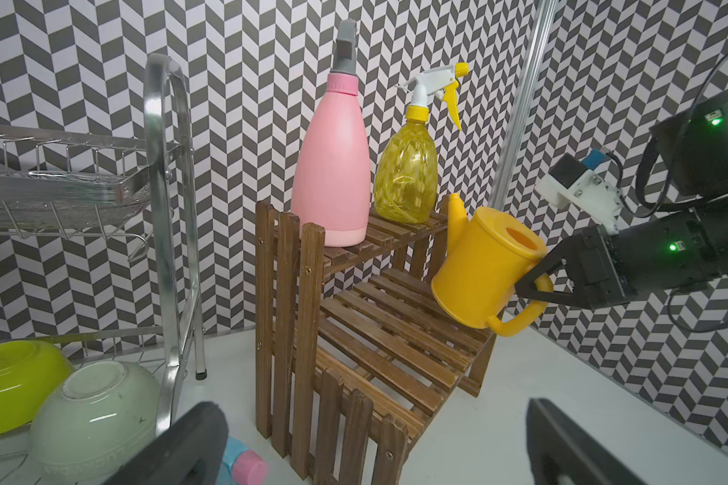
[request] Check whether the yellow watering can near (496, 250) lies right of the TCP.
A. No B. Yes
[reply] B
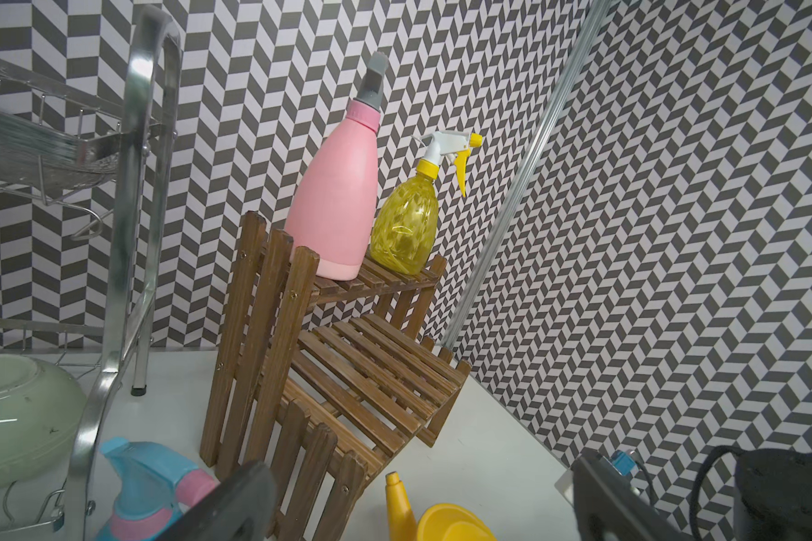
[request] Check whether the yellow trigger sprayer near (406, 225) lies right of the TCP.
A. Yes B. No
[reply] A
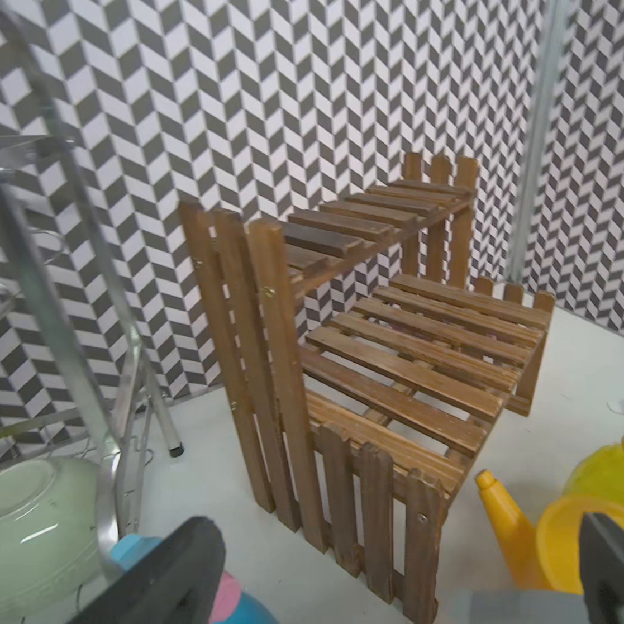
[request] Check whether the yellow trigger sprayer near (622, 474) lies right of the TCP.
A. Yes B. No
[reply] A
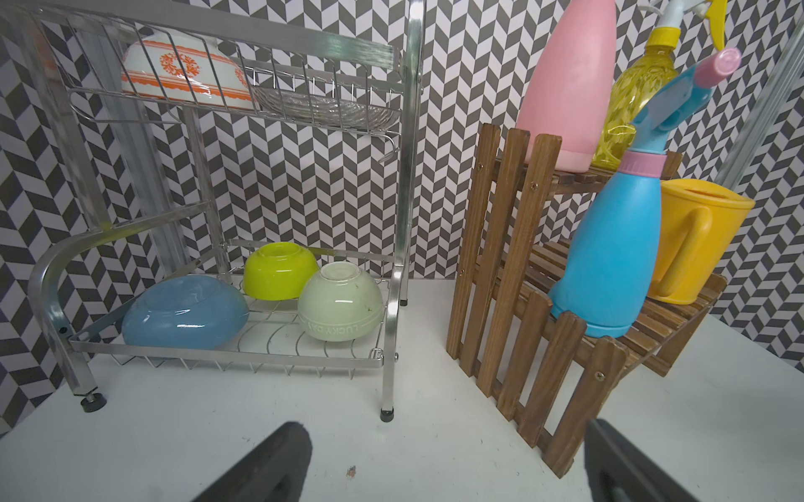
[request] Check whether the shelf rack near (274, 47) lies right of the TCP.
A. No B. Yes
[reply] A
